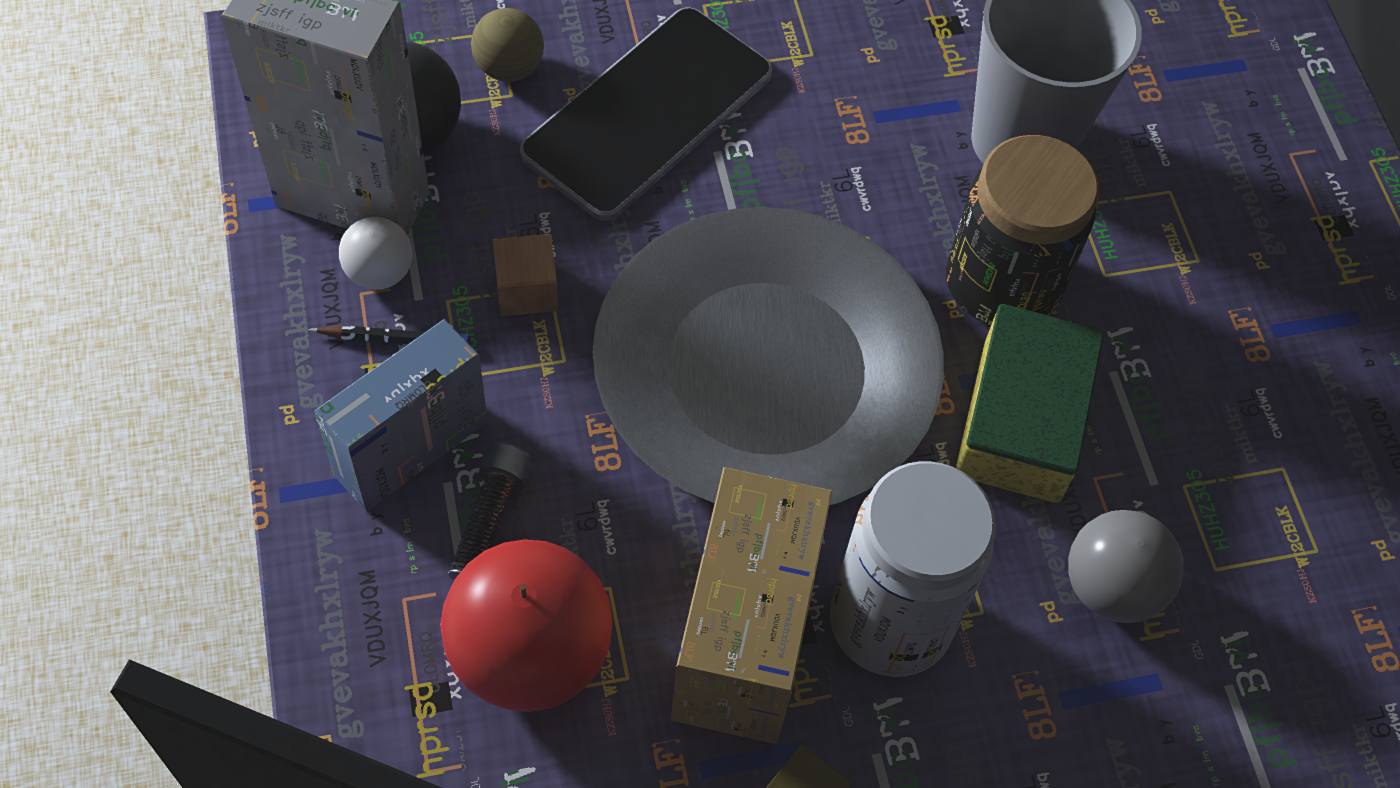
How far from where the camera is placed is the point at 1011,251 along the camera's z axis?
90.9 cm

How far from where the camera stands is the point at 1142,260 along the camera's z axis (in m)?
1.005

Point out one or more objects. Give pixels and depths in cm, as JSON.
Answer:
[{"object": "phone", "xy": [645, 113], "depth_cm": 102.8}, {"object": "box", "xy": [331, 106], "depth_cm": 88.7}]

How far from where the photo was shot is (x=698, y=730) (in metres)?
0.858

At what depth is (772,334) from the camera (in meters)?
0.965

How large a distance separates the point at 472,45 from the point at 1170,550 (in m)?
0.490

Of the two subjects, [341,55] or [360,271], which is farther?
[360,271]

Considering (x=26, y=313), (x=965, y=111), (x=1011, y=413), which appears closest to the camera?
(x=1011, y=413)

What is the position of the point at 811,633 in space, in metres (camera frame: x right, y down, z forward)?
(0.057, 0.122, 0.886)

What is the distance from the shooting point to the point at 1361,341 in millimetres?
986

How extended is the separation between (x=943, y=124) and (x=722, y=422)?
0.247m

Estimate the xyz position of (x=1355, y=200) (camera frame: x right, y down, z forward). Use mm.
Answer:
(389, -115, 1033)

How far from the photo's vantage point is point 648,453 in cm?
91.0

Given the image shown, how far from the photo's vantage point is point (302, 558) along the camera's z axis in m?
0.892

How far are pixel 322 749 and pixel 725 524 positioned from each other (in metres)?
0.465

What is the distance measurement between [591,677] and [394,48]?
0.327m

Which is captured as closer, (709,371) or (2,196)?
(709,371)

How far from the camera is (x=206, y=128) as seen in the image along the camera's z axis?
74.44 inches
